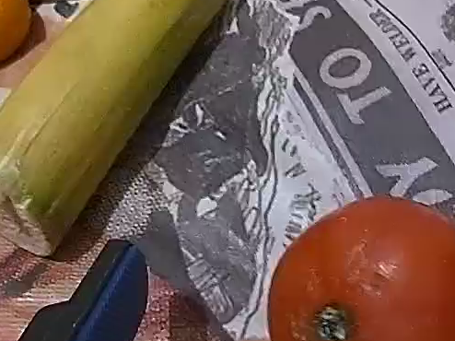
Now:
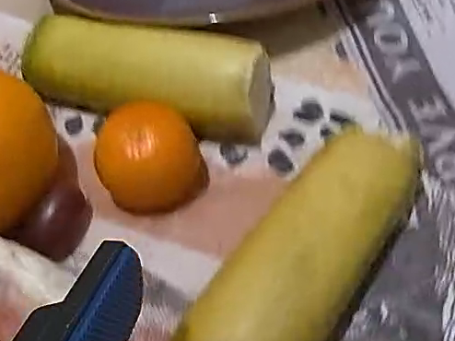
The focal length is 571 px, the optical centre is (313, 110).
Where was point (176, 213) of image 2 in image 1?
[11, 64]
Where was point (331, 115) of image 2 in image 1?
out of view
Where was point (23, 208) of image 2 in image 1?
out of view
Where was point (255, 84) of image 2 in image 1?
out of view
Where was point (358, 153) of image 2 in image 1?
out of view
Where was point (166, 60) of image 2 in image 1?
out of view
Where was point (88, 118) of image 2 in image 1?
out of view
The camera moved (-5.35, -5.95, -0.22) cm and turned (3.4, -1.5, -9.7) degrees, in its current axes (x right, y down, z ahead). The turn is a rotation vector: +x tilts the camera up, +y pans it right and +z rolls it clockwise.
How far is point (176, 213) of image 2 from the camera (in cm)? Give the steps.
Same point in image 1: (11, 64)
Lens distortion: too large to triangulate
Depth by eye ≈ 19.3 cm
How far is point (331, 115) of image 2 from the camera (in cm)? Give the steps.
Same point in image 1: out of view, so can't triangulate
Depth by eye ≈ 22.3 cm
